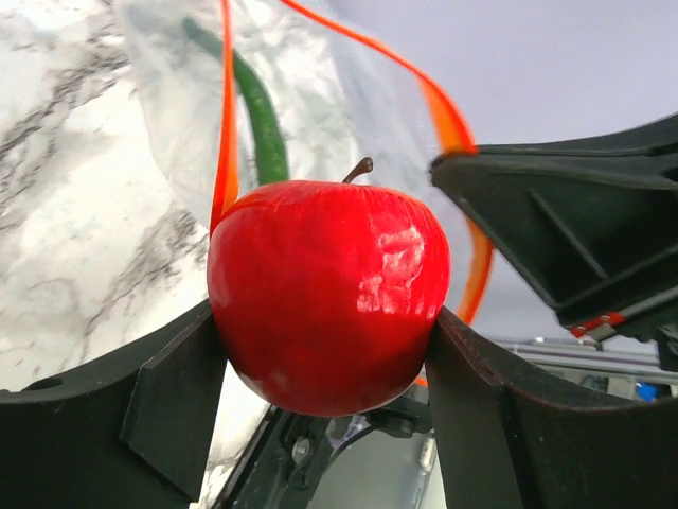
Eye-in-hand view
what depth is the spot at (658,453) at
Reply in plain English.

The z-distance from the camera to the spot at (658,453) is 1.6 inches.

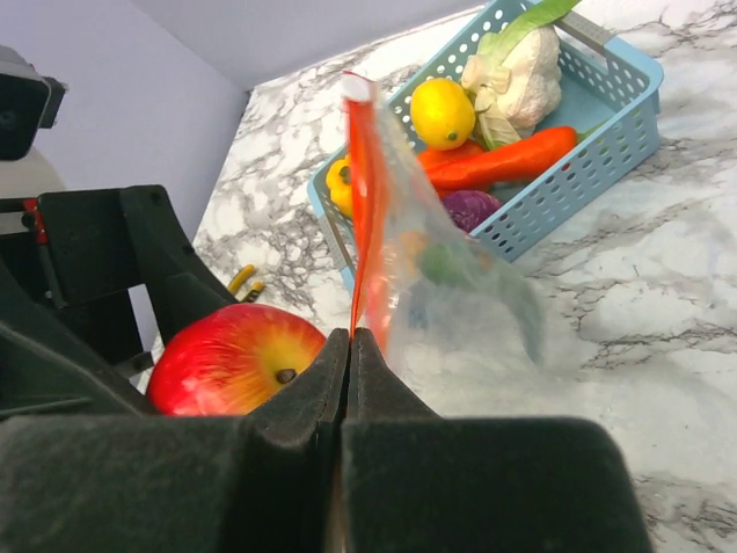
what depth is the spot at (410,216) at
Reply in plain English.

The z-distance from the camera to the spot at (410,216) is 7.0 inches.

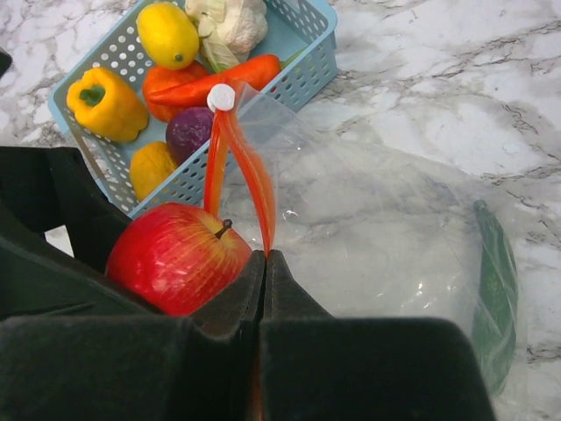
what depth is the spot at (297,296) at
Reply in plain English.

The z-distance from the camera to the spot at (297,296) is 3.6 inches.

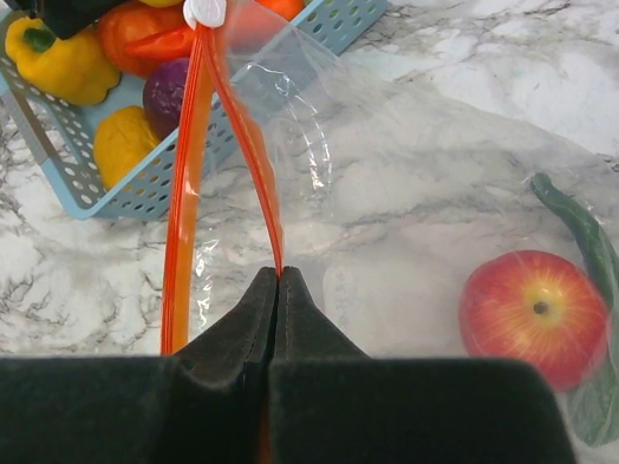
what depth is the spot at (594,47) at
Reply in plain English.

The z-distance from the camera to the spot at (594,47) is 12.6 inches.

